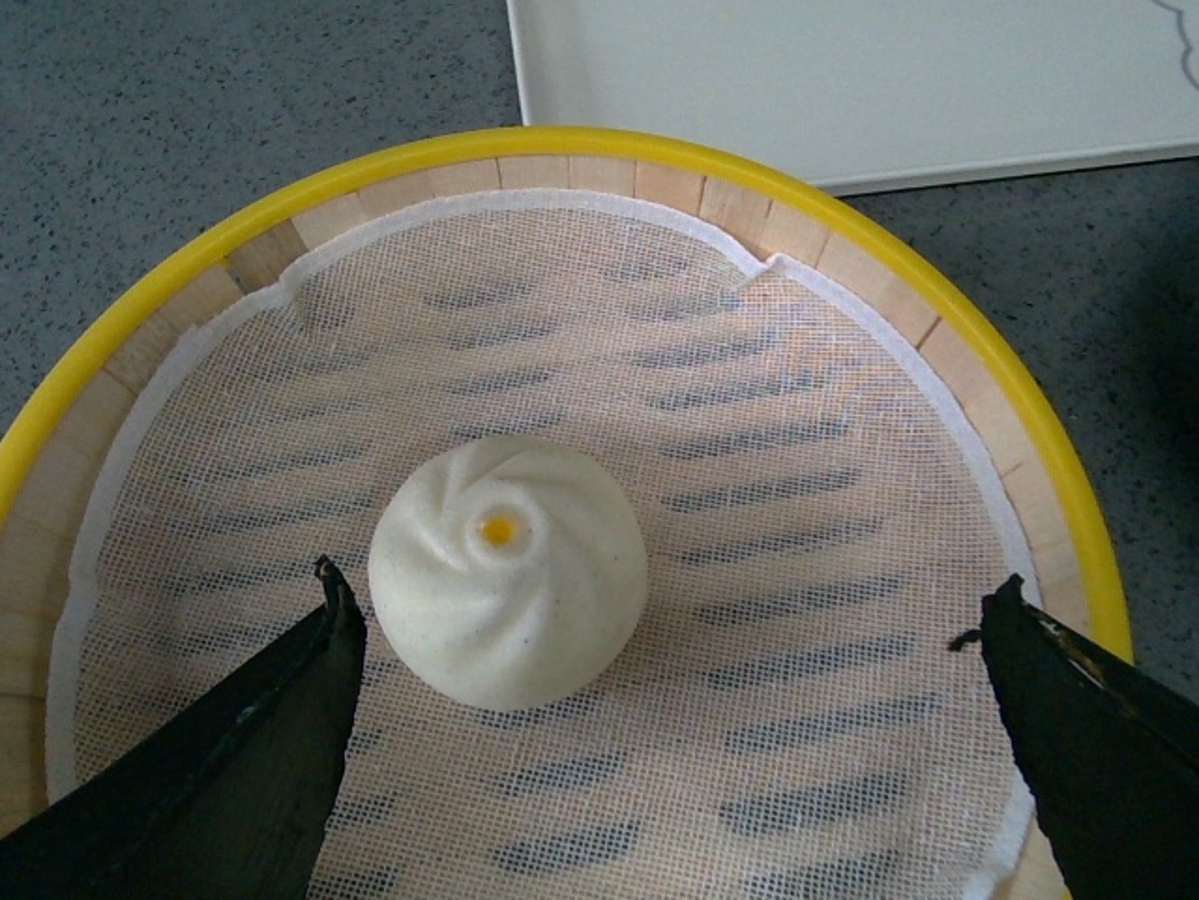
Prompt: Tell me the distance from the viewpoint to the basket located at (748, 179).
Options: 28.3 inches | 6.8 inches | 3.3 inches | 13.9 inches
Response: 6.8 inches

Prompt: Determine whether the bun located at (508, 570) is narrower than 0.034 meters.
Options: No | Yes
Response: No

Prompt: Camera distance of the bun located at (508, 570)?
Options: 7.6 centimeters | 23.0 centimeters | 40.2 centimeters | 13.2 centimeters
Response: 13.2 centimeters

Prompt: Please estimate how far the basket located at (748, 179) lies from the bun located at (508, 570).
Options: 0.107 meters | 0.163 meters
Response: 0.107 meters

